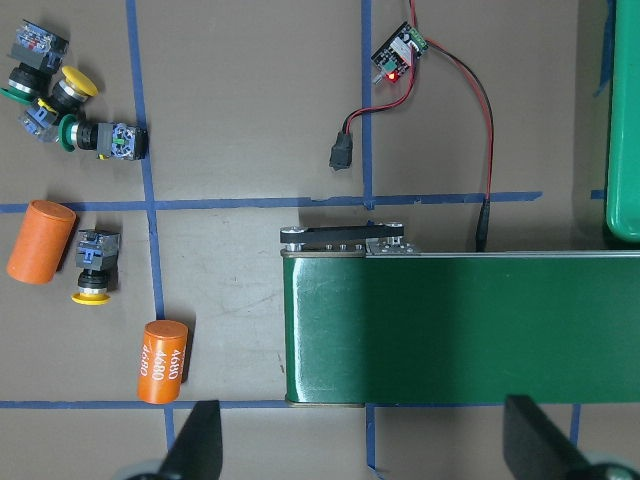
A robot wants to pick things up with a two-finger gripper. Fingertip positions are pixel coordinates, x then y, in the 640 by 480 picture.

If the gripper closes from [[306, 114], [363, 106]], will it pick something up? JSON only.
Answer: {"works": false, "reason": "misses"}

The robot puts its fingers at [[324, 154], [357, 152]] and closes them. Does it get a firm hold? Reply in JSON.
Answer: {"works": true}

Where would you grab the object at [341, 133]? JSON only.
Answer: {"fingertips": [[320, 149], [361, 149]]}

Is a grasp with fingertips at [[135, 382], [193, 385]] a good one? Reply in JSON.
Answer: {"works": true}

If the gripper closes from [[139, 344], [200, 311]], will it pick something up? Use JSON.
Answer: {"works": false, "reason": "slips"}

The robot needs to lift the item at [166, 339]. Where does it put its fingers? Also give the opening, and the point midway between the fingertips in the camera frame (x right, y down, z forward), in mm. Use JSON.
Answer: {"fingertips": [[139, 354], [195, 363]], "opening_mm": 64, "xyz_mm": [-176, 133, 526]}

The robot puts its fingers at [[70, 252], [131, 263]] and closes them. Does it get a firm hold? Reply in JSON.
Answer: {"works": true}

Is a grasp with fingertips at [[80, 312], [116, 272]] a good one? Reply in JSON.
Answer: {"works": false, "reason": "slips"}

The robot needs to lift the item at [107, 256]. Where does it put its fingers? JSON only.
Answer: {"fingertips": [[71, 272], [132, 264]]}

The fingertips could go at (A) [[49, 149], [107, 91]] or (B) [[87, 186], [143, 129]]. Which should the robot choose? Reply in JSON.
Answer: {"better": "A", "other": "off_balance"}

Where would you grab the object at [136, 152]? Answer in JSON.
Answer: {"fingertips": [[68, 158], [109, 110]]}

